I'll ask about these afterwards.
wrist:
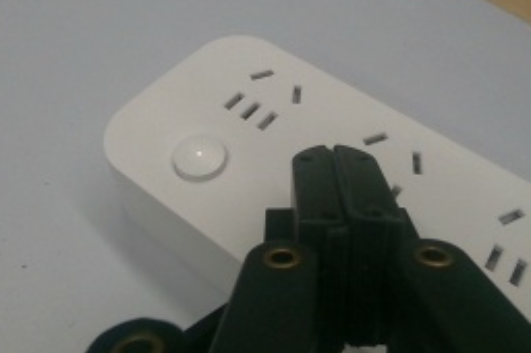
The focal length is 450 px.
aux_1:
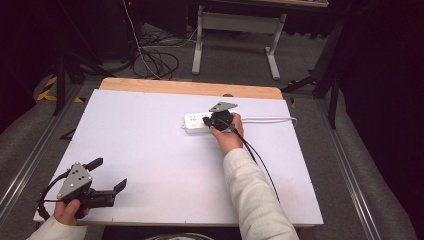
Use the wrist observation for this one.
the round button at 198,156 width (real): 1.5cm
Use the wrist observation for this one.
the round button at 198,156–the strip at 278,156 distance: 2.2cm
